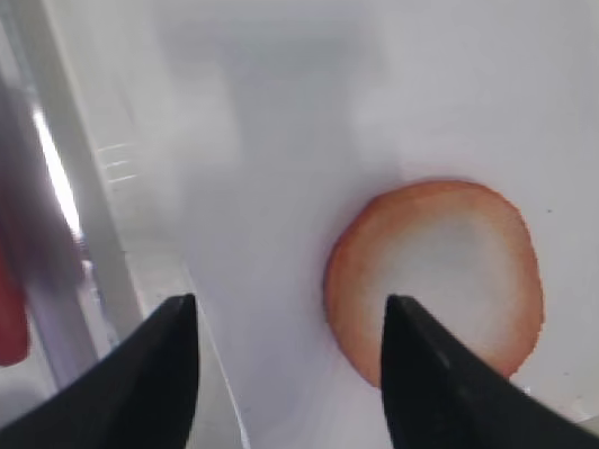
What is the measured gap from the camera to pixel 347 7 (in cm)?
21.5

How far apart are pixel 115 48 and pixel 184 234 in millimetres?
76

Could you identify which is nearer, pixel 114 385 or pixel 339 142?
pixel 114 385

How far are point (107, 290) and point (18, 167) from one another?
5.8 cm

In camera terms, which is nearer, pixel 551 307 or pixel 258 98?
pixel 258 98

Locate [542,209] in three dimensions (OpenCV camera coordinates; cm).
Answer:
(10.8, -0.7, 24.9)

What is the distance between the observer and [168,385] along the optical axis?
0.313 ft

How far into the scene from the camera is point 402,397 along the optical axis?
4.16 inches

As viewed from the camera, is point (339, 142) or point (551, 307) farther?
point (551, 307)

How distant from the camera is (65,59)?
0.659ft

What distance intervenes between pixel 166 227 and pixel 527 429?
0.563 feet

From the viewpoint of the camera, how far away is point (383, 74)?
0.22 meters

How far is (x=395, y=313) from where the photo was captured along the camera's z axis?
109mm

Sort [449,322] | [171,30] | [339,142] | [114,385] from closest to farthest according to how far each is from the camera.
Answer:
[114,385], [171,30], [339,142], [449,322]

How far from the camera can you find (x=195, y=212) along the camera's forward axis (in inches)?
8.75

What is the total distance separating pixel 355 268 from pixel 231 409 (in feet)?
0.27

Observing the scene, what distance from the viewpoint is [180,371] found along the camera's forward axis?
0.10 m

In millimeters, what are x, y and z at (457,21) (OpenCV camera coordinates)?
(65, -83, 223)

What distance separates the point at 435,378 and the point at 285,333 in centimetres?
15.8

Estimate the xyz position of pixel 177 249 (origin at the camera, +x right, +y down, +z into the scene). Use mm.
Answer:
(-50, 10, 224)

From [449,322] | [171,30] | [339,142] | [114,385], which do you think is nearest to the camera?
[114,385]

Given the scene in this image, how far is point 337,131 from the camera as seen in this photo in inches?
8.87
